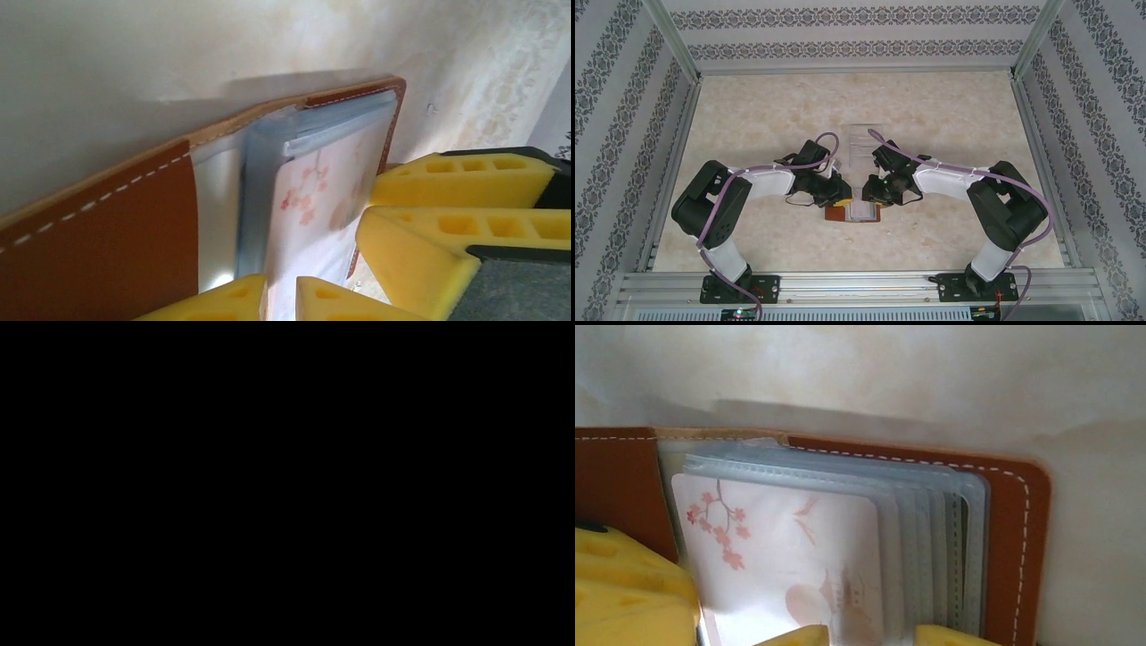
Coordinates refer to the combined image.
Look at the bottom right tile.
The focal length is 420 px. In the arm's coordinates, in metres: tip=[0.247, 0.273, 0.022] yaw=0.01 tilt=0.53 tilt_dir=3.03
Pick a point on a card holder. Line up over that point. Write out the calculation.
Card holder: pixel (1029, 545)
Spot straight below the gripper: (874, 644)
Offset right in the image: about 0.027 m
Offset up in the image: about 0.029 m
Image right, in the arm's axes = (cos(yaw), sin(yaw)) = (cos(0.01), sin(0.01)) = (1.000, 0.010)
Image up, in the arm's axes = (-sin(yaw), cos(yaw)) = (-0.010, 1.000)
Move = offset right * image right + offset up * image up = 0.027 * (1.000, 0.010) + 0.029 * (-0.010, 1.000) = (0.027, 0.029) m
Target = tip + move = (0.247, 0.273) + (0.027, 0.029) = (0.274, 0.302) m
Length of the move = sqrt(0.027^2 + 0.029^2) = 0.040 m
Lined up already (within 0.02 m)? 0.040 >= 0.02, so no
